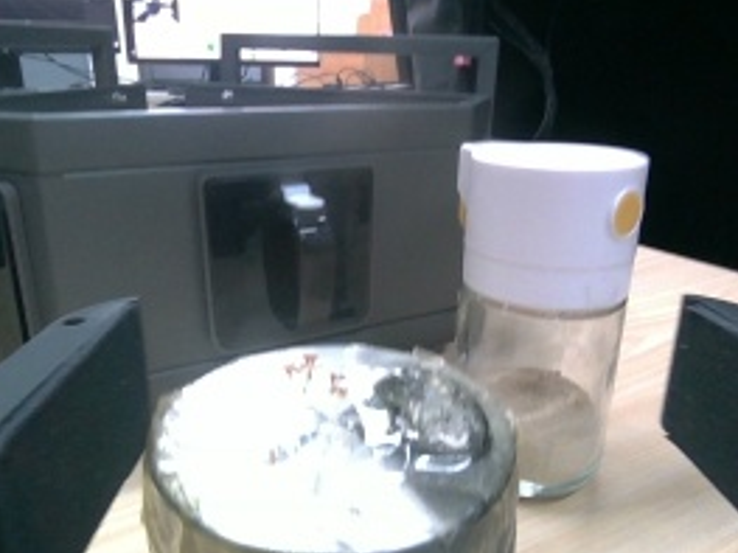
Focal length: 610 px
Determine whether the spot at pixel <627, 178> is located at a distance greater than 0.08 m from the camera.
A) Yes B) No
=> A
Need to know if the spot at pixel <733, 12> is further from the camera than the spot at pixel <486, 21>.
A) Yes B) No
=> B
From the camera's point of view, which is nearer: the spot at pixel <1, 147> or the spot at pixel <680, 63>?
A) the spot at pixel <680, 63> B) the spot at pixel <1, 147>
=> B
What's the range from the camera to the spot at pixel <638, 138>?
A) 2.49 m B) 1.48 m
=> B
